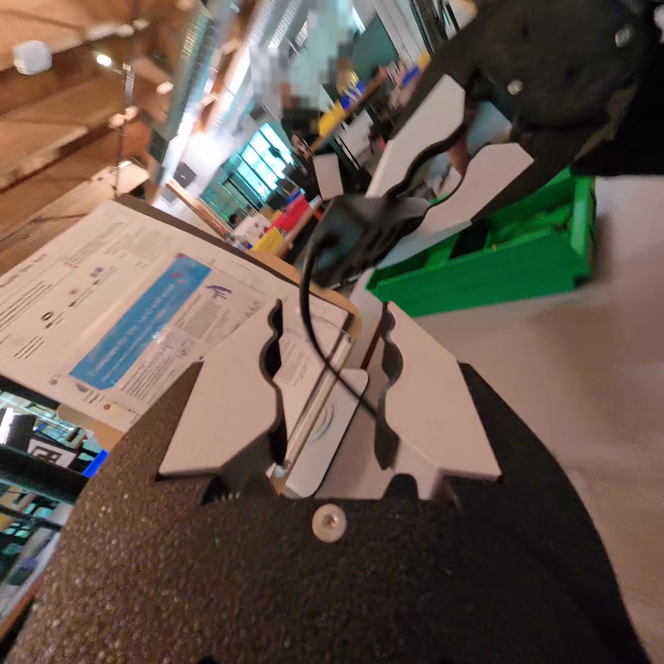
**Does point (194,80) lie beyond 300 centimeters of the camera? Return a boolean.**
True

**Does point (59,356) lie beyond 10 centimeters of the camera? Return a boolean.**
True

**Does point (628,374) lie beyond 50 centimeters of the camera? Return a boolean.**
False

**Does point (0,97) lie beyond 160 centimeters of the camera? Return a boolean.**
True

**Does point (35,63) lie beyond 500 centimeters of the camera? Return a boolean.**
False

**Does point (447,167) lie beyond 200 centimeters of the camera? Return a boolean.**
False

